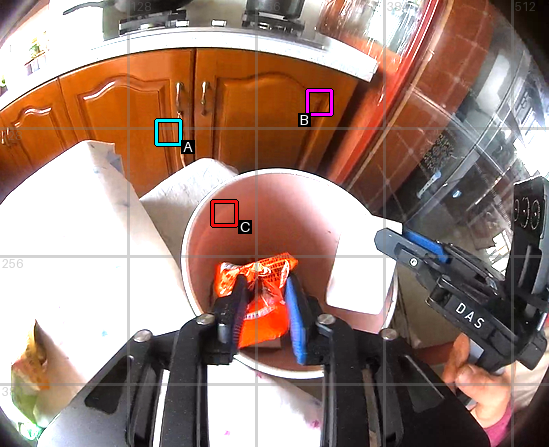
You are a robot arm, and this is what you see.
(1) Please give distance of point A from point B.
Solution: The distance of point A from point B is about 45.6 cm.
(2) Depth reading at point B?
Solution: As far as I can tell, point B is 52.6 cm from the camera.
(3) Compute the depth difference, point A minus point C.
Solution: Point A is farther from the camera than point C by 33.6 cm.
